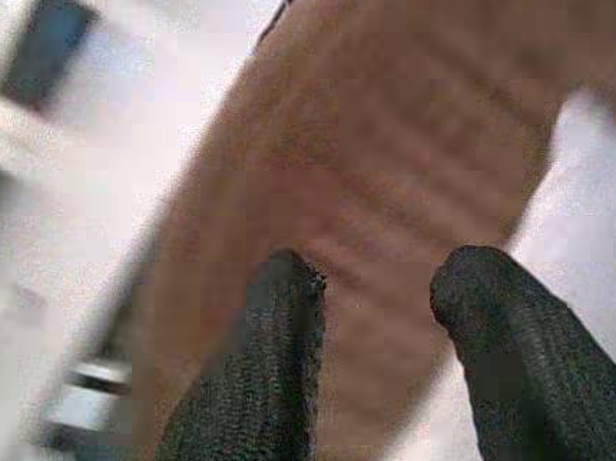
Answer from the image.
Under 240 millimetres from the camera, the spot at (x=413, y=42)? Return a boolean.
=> false
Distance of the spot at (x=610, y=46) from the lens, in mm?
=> 376 millimetres
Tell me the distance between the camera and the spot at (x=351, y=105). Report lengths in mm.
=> 428 millimetres
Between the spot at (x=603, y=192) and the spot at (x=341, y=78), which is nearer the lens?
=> the spot at (x=603, y=192)
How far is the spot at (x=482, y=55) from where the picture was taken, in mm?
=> 399 millimetres
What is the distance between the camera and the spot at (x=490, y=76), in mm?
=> 402 millimetres
